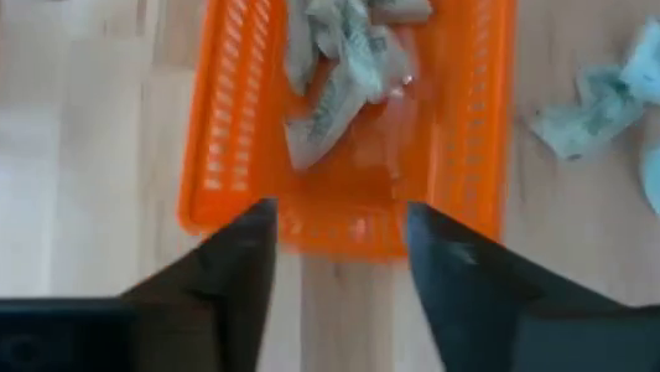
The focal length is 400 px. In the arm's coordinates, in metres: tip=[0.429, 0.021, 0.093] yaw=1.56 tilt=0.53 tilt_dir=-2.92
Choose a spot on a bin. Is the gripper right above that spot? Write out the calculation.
Bin: pixel (348, 205)
Where the gripper would land: (355, 221)
Gap right in the picture ≈ -0.004 m
Gap up in the picture ≈ 0.007 m
Picture right, in the arm's axes = (cos(yaw), sin(yaw)) = (cos(1.56), sin(1.56)) = (0.011, 1.000)
Picture up, in the arm's axes = (-sin(yaw), cos(yaw)) = (-1.000, 0.011)
Move = gap right · picture right + gap up · picture up = -0.004 · (0.011, 1.000) + 0.007 · (-1.000, 0.011) = (-0.007, -0.004) m
Goal = tip + move = (0.429, 0.021) + (-0.007, -0.004) = (0.422, 0.017) m
Distance to move = √((-0.007)² + (-0.004)²) = 0.008 m
Lined up (within 0.02 m)? 0.008 < 0.02, so yes
